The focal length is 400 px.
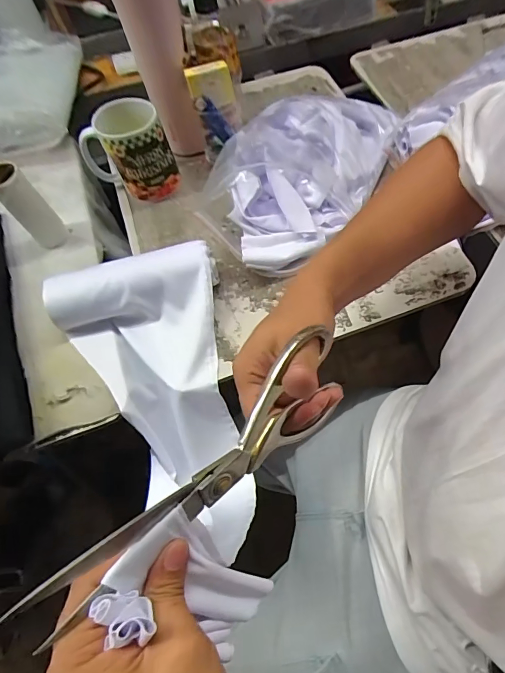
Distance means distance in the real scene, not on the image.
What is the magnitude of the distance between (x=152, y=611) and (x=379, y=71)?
861 mm

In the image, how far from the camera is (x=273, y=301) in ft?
1.71

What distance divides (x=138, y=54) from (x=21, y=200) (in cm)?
24.8

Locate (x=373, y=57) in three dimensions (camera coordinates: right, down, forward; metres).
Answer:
(0.236, -0.500, 0.793)

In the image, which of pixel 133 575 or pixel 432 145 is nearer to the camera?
pixel 133 575

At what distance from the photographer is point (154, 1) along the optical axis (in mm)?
562

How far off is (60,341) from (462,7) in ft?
3.17

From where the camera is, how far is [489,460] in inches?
10.12

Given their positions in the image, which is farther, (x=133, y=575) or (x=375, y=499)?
(x=375, y=499)

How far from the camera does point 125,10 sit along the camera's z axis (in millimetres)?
575

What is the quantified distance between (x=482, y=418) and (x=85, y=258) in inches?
21.83

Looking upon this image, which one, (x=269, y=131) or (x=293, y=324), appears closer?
(x=293, y=324)

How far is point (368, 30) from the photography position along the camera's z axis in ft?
2.77

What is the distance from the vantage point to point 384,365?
128.0 cm

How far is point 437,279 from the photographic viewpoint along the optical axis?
492mm

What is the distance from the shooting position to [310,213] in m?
0.54

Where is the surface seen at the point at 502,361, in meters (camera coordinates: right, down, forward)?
(0.170, 0.019, 0.246)

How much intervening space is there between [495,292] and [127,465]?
1161mm

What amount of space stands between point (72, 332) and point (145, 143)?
0.26 metres

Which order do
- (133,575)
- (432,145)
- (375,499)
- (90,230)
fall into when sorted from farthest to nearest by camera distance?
1. (90,230)
2. (375,499)
3. (432,145)
4. (133,575)

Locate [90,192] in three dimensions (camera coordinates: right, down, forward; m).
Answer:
(-0.233, -0.205, 0.712)

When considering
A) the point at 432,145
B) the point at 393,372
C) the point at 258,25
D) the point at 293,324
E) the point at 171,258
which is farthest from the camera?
the point at 393,372

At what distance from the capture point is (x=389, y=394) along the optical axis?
0.54 metres
